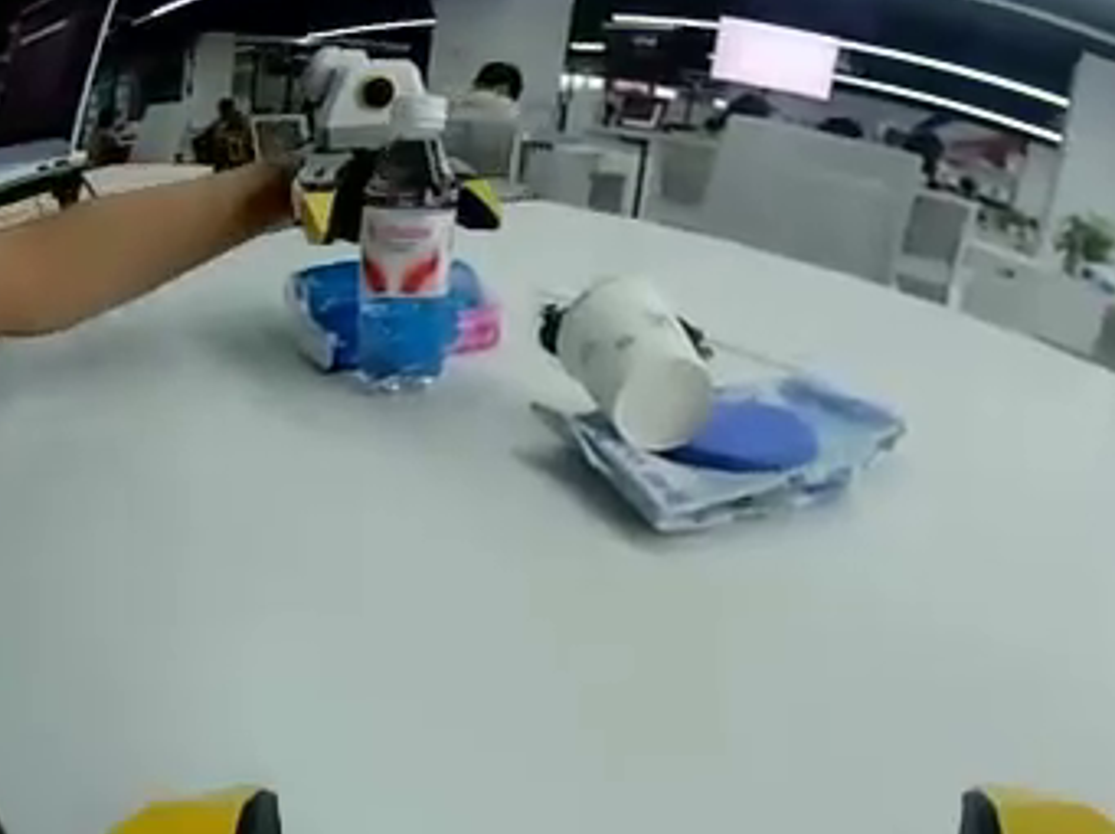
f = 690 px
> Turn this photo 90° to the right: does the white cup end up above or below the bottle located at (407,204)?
below
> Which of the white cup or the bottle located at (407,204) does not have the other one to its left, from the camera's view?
the bottle
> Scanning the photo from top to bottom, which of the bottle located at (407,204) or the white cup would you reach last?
the white cup
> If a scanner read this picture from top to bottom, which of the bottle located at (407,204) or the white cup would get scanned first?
the bottle
